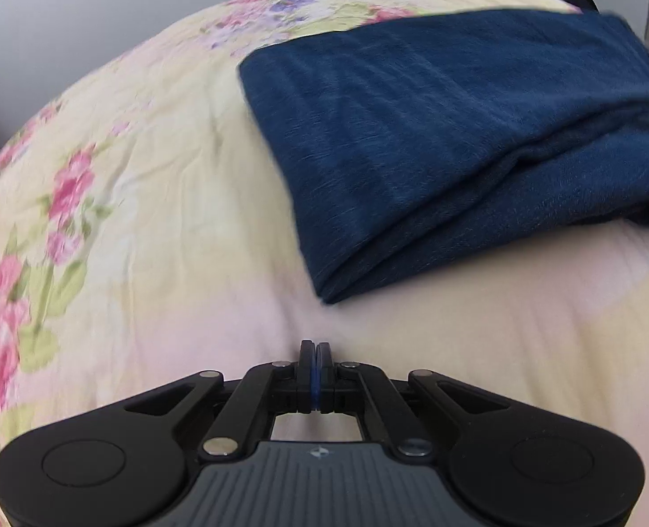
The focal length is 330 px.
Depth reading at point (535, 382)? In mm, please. 117
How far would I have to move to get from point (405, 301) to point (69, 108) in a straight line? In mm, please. 769
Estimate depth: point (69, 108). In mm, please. 497
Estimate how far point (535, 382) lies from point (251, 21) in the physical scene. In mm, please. 625
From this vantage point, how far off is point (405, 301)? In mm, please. 150
